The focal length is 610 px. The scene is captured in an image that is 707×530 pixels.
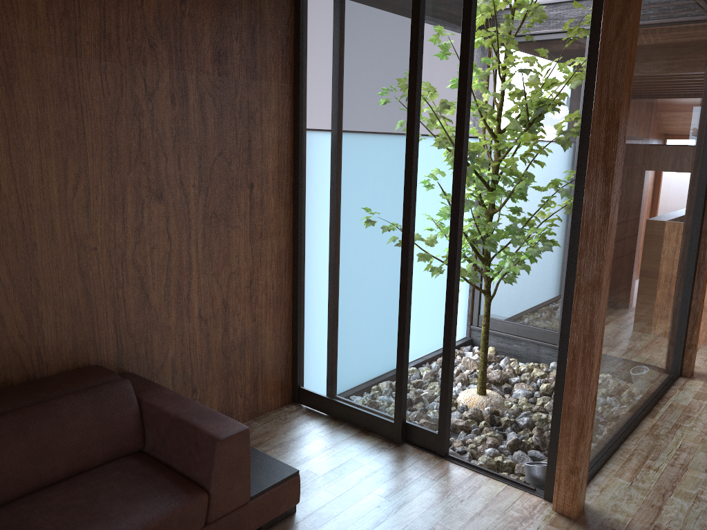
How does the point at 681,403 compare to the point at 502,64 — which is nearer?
the point at 502,64

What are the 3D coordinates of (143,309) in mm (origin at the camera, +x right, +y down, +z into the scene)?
(-961, 179, 2679)

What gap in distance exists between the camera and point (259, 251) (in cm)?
315

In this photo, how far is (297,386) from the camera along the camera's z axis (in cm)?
347

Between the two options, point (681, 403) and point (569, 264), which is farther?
point (681, 403)

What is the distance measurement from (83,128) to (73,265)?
21.0 inches

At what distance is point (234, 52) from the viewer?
2.84m

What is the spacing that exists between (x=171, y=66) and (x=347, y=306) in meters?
1.40

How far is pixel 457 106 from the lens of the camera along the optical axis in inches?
104

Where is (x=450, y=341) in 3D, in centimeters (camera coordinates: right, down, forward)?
(40, 34, 283)

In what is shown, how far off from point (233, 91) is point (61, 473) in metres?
1.77

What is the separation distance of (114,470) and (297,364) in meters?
1.39

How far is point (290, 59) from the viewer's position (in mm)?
3116

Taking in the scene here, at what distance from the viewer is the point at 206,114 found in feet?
9.10

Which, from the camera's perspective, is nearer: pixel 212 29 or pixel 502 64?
pixel 212 29

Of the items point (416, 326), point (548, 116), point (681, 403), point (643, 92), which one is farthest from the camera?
point (548, 116)

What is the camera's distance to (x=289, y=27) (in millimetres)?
3082

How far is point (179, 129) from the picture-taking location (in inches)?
105

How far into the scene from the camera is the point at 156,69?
8.37 ft

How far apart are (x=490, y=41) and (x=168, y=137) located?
1.88 metres

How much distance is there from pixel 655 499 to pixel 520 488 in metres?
0.57

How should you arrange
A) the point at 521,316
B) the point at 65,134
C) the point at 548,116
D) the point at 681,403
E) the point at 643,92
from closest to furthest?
1. the point at 65,134
2. the point at 643,92
3. the point at 681,403
4. the point at 548,116
5. the point at 521,316

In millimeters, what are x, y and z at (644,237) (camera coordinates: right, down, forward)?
(1363, -153, 2970)
